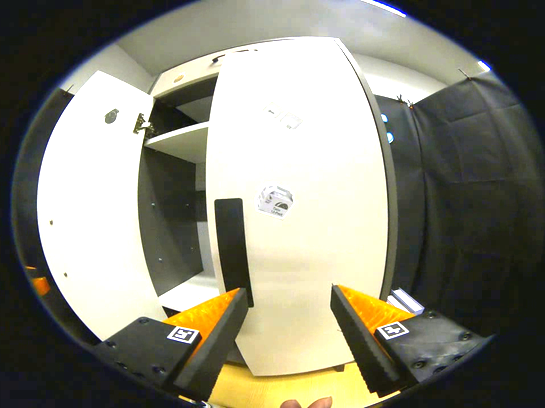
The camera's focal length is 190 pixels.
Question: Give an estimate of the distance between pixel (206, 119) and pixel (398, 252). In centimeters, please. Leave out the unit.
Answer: 117.4

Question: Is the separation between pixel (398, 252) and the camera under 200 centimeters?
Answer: Yep

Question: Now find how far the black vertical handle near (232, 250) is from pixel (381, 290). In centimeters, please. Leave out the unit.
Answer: 25.6

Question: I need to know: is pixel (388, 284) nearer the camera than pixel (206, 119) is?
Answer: Yep

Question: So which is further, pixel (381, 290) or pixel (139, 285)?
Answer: pixel (139, 285)

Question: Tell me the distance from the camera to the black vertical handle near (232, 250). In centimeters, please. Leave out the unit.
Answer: 25.2

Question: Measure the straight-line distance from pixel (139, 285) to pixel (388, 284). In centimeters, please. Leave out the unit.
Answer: 49.3

